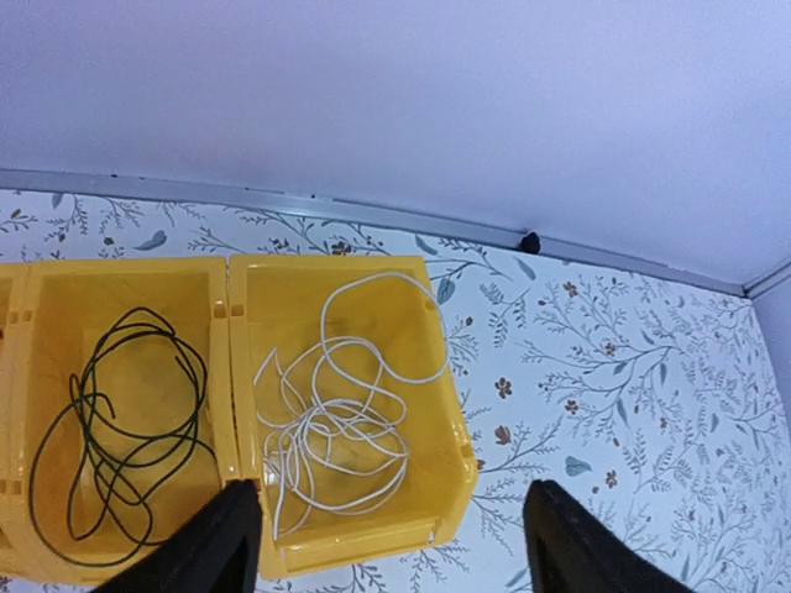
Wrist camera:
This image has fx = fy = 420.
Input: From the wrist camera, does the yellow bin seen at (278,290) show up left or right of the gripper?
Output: left
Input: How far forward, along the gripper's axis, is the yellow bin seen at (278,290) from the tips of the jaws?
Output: 15.9 centimeters
